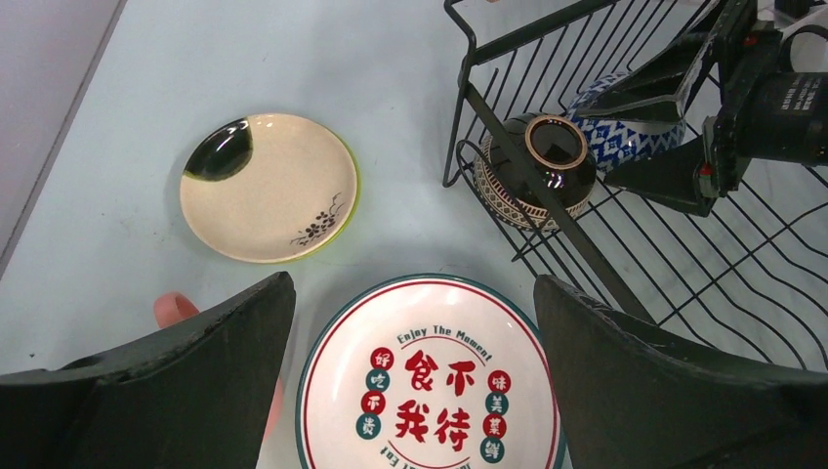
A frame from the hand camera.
| lateral gap to the plate located at (269, 178) | left by 14cm |
| axial distance tip to the plate located at (269, 178) | 21cm |
